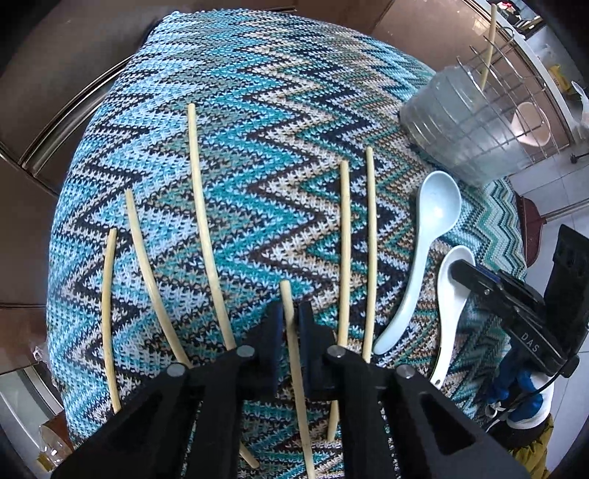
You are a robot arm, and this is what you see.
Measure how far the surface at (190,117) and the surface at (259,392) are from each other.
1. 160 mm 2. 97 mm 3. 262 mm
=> 1
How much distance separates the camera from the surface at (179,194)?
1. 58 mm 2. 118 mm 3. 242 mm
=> 2
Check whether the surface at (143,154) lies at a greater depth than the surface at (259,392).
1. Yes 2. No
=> 1
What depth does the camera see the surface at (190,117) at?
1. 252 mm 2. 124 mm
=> 2
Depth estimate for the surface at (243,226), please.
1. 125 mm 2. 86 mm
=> 1
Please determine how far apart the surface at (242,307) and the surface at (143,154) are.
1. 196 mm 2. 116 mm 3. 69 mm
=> 2
